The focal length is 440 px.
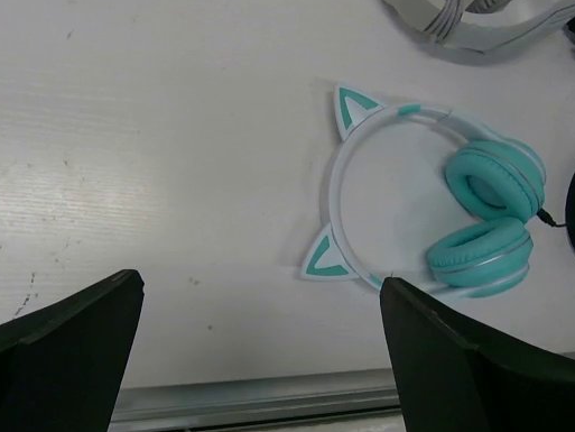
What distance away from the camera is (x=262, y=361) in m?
0.37

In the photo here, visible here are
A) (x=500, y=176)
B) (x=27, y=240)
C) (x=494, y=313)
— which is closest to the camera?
(x=27, y=240)

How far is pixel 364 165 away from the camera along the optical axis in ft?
1.35

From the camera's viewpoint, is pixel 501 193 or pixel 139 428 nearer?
pixel 139 428

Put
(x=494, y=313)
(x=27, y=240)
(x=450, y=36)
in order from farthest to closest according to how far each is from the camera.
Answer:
(x=494, y=313), (x=450, y=36), (x=27, y=240)

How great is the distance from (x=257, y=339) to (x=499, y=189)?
0.24 meters

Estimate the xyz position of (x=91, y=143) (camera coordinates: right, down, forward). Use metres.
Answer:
(-0.150, -0.056, 0.334)

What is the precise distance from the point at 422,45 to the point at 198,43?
0.22 meters

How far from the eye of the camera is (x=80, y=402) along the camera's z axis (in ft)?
0.34

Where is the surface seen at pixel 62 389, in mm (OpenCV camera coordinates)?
(-50, 39, 95)

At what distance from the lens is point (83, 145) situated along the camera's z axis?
332mm

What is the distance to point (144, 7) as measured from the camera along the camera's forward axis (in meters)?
0.35

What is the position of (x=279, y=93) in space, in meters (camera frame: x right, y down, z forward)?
(-0.007, -0.106, 0.389)

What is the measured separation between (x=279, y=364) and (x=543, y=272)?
1.020ft

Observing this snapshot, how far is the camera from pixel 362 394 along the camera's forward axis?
0.40 metres

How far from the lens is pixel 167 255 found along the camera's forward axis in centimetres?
34.9

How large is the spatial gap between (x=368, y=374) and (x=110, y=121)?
31.2 centimetres

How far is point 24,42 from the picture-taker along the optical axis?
32.2 cm

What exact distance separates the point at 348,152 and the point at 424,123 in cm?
9.9

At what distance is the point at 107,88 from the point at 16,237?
0.13m

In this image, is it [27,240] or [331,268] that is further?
[331,268]

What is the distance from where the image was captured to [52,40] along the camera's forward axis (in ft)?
1.08
